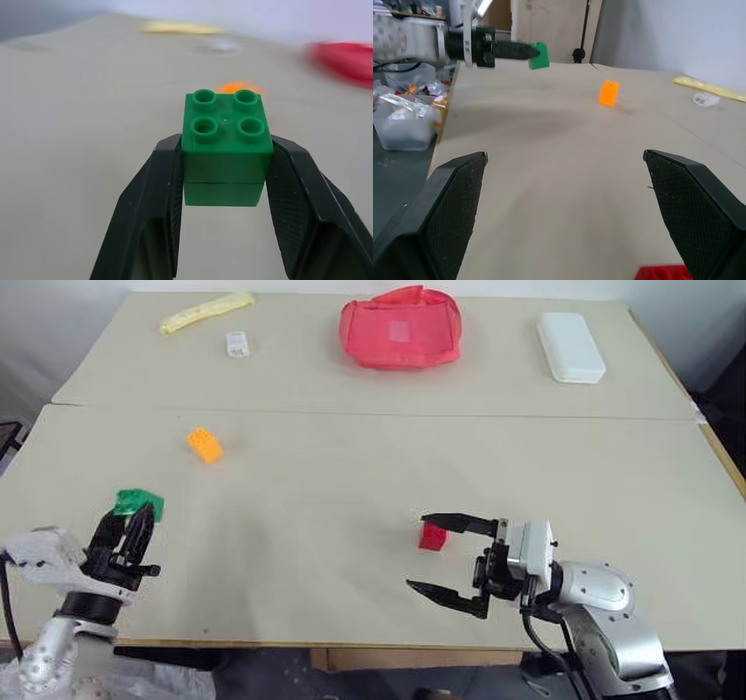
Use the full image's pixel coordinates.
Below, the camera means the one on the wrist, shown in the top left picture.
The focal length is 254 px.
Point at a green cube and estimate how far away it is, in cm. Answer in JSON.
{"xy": [225, 148], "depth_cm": 8.4}
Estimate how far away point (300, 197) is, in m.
0.063
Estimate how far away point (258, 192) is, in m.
0.099
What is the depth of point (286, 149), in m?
0.078
